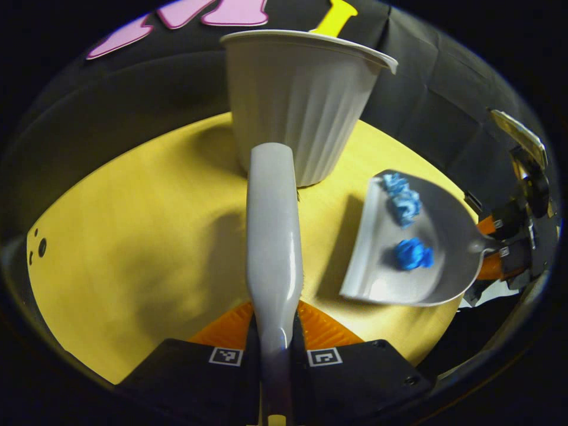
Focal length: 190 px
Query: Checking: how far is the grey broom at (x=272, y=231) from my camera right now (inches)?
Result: That's 4in.
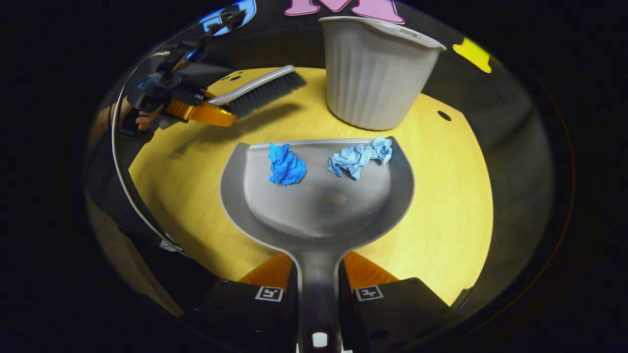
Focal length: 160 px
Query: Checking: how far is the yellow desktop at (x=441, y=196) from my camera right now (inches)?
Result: That's 7in.
